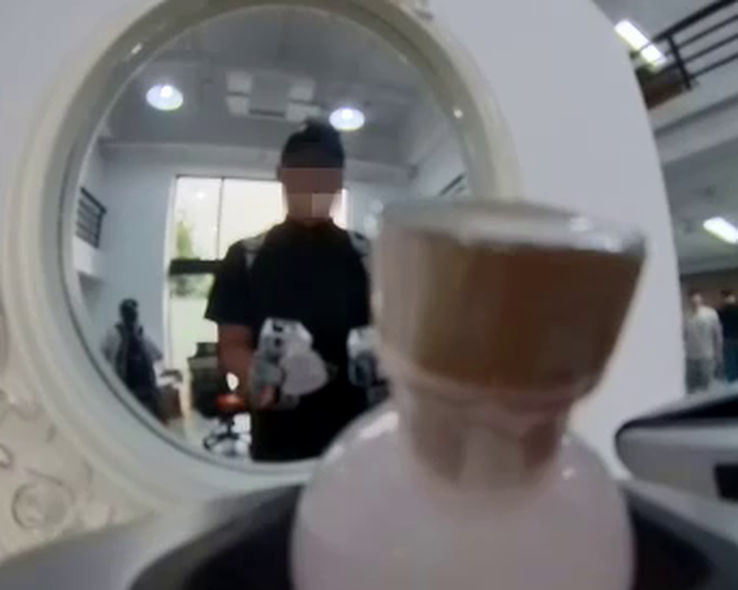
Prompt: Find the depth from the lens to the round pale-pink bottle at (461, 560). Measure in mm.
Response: From the viewpoint of this photo, the round pale-pink bottle at (461, 560) is 59 mm away.

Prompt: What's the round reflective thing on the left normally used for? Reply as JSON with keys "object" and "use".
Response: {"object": "mirror", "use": "seeing your own reflection"}

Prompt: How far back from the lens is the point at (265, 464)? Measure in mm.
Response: By my estimate, the point at (265, 464) is 287 mm from the camera.

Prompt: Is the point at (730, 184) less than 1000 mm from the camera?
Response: nope

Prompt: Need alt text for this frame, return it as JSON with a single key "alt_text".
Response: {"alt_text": "Close-up wrist-camera view of a bottle in front of a round mirror reflecting a person in a dark shirt inside a bright indoor space"}

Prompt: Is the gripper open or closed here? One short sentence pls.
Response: It looks open, with the dark and grey parts at the bottom edge spread to either side of the bottle.

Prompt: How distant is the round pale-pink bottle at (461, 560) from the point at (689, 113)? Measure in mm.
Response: Straight-line distance, the point at (689, 113) to the round pale-pink bottle at (461, 560): 2924 mm.

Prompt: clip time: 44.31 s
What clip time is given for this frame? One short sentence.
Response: The clip time is 44.31 s.

